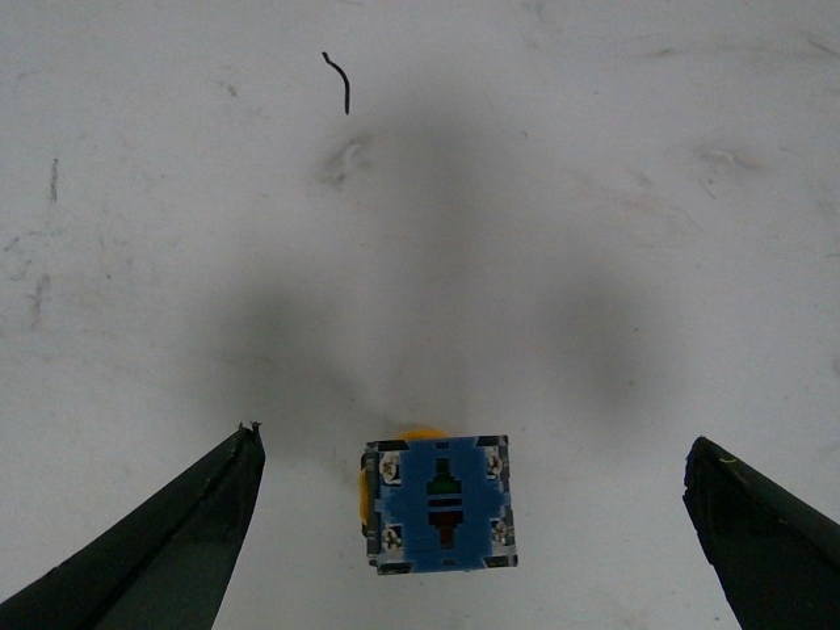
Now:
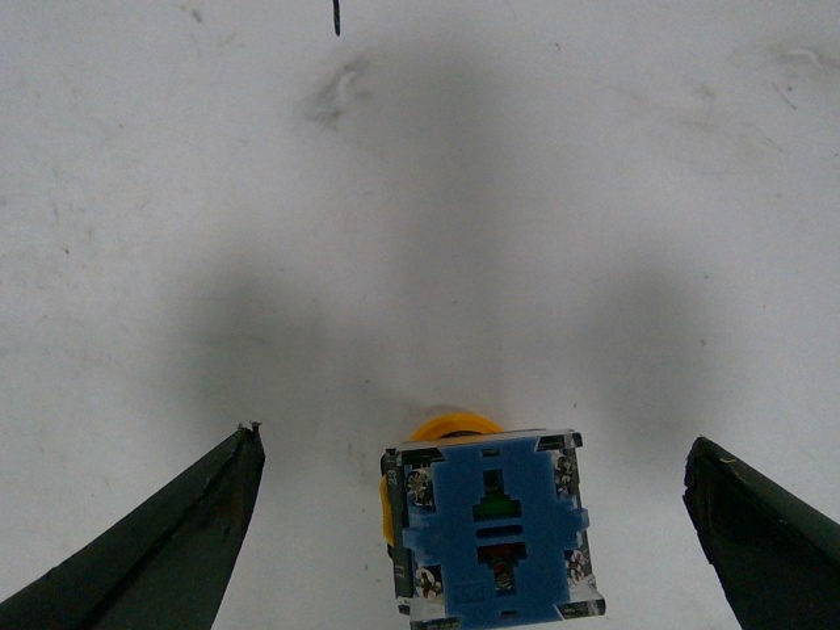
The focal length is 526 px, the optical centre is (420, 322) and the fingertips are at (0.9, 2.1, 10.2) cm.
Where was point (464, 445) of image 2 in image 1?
[424, 441]
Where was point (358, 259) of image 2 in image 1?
[352, 298]
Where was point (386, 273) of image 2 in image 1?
[375, 311]
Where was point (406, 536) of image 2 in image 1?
[377, 503]
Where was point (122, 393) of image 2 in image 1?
[146, 398]
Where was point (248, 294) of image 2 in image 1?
[258, 321]
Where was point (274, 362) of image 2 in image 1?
[277, 380]
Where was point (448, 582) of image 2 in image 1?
[406, 537]
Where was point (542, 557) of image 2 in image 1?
[474, 522]
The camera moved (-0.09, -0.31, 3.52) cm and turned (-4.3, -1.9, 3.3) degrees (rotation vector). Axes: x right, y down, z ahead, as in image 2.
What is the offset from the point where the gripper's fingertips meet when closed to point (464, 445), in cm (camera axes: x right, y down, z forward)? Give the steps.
Match in image 1: (424, 441)
Lens distortion: small
Corrected for the turn = (424, 441) rotated by (4.3, 1.9, -3.3) degrees = (447, 399)
Parallax in y = 399 − 445 = -46 px
Pixels from centre = 399 − 322 = 77 px
Depth = (focal length × move down − pixels from centre × move ahead) / parallax = (526 × (-0.31) − 77 × 3.52) / (-46) = (-163.06 − 271.04) / (-46) = -434.1 / (-46) = 9.4 cm
Right of the camera = (x − centre x) × depth / focal length = (464 − 420) × 9.4 / 526 = 0.8 cm
Down from the camera = (y − centre y) × depth / focal length = (445 − 322) × 9.4 / 526 = 2.2 cm
From the fingertips = (right, down, depth) − fingertips = (0.8, 2.2, 9.4) − (0.9, 2.1, 10.2) = (-0.1, 0.1, -0.8) cm
Between the fingers? yes
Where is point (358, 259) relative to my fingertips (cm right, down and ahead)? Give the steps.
Match in image 1: (352, 298)
Lens distortion: small
Corrected for the turn = (352, 298) rotated by (4.3, 1.9, -3.3) degrees = (367, 262)
Parallax in x = 367 − 358 = 9 px, too small to triangulate
Depth by eye ≈ 17.1 cm
Right of the camera = (x − centre x) × depth / focal length = (358 − 420) × 17.1 / 526 = -2.0 cm
Down from the camera = (y − centre y) × depth / focal length = (259 − 322) × 17.1 / 526 = -2.0 cm
From the fingertips = (right, down, depth) − fingertips = (-2.0, -2.0, 17.1) − (0.9, 2.1, 10.2) = (-2.9, -4.1, 6.9) cm
Between the fingers? no
